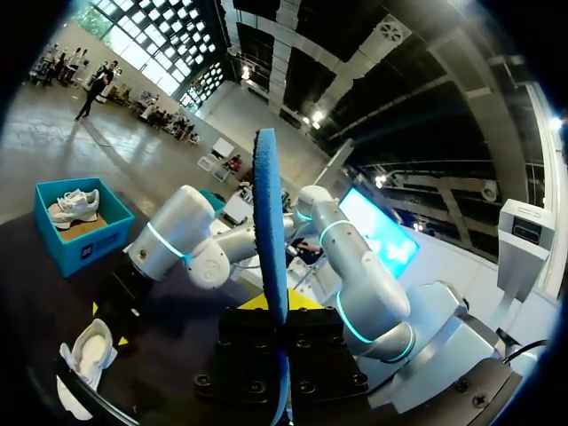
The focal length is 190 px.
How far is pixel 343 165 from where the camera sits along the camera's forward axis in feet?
26.403

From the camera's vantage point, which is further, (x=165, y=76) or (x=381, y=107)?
(x=165, y=76)

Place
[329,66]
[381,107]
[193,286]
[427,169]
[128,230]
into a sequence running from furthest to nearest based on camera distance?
[427,169] > [381,107] > [329,66] > [193,286] > [128,230]

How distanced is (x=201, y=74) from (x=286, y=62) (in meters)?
4.338

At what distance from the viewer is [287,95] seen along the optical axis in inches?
269.99

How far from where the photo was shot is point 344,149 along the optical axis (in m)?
7.142

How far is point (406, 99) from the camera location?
11.517ft

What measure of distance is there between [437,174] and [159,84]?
11.207 meters

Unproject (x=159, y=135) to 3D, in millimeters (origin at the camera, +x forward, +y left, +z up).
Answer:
(5834, 4954, 3301)

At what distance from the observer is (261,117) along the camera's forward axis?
7.728 metres

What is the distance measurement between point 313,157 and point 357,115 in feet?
10.000

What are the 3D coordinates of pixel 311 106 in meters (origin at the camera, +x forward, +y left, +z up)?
(6.700, -1.169, 4.534)

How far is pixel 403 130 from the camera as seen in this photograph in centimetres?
447.6

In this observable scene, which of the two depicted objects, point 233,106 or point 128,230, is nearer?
point 128,230

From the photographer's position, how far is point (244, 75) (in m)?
6.911

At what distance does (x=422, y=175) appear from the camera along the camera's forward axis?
5216 mm

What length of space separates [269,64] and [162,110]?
15.948ft

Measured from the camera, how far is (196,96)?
22.893 ft

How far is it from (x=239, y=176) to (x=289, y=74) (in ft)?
15.157

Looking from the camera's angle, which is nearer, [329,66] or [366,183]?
[329,66]

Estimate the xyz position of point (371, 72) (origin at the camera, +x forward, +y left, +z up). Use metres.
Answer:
(3.545, -2.424, 3.961)

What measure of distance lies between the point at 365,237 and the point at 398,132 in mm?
4986

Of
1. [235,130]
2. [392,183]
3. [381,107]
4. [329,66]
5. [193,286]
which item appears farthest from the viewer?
[235,130]
